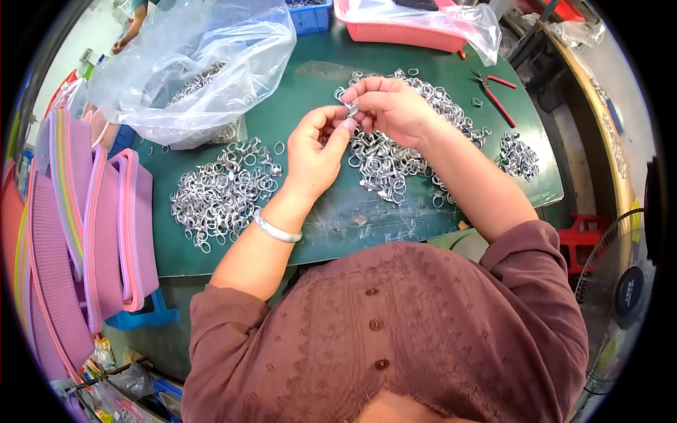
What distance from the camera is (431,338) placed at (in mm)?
155

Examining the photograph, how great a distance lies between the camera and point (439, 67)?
334 mm

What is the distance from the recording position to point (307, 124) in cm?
22.2

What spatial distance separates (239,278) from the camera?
0.25 meters

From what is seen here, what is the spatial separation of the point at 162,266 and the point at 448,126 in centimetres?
51.5

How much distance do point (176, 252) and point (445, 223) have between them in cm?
46.5

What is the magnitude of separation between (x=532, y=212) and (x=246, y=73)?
0.41 metres

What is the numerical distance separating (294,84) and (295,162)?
0.22m

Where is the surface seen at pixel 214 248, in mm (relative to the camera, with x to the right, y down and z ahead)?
(-193, 60, 316)

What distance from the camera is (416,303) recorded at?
0.618ft

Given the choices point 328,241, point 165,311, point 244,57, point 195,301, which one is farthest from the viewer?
point 165,311

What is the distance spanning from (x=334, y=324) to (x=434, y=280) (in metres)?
0.11

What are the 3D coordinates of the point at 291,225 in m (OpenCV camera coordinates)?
(-0.048, 0.017, 0.257)

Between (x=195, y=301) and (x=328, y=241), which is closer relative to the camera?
(x=195, y=301)

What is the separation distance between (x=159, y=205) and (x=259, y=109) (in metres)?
0.27

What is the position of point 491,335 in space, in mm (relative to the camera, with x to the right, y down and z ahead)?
(135, 104, 122)

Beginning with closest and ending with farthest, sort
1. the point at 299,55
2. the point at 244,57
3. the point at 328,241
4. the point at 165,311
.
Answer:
the point at 244,57 < the point at 328,241 < the point at 299,55 < the point at 165,311

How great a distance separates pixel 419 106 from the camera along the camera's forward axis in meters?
0.20

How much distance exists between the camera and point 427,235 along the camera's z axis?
0.30m

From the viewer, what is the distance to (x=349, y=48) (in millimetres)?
349

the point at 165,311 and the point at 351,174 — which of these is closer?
the point at 351,174

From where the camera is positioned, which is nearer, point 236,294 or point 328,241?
point 236,294

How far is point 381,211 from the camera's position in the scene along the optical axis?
1.007 ft
